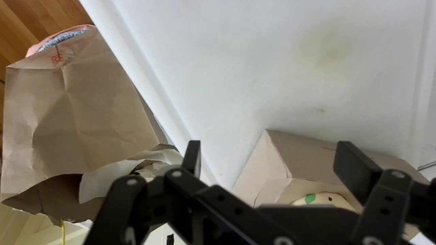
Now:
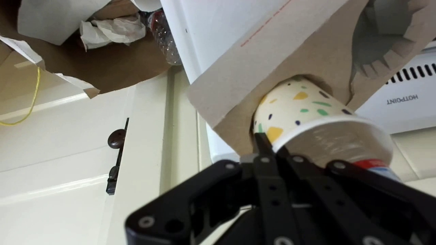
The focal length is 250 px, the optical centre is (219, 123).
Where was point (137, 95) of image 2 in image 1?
hidden
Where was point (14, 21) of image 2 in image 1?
[76, 194]
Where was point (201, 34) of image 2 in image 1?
hidden
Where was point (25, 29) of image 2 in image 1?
[85, 197]
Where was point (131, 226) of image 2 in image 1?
on the gripper
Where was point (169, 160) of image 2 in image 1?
out of view
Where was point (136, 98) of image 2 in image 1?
hidden
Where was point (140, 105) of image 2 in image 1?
hidden
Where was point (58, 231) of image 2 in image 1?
out of view
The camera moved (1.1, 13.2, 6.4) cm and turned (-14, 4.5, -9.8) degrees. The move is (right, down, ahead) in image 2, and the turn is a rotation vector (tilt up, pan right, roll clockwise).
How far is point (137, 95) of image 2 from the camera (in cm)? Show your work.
Match in image 1: hidden, so can't triangulate
Depth: about 60.3 cm
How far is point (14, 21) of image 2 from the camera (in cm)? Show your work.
Match in image 1: (76, 194)
Lens distortion: small
Without the rotation = (76, 194) rotated by (14, -4.5, 9.8) degrees = (48, 106)
Shift in y = 106 - 21 = 85 px
Pixels from centre = 106 - 123 = -17 px
Depth = (focal length * move down - pixels from centre * move ahead) / shift = (250 * 13.2 - (-17) * 6.4) / 85 = (3300 - (-108.8)) / 85 = 3408.8 / 85 = 40.1 cm
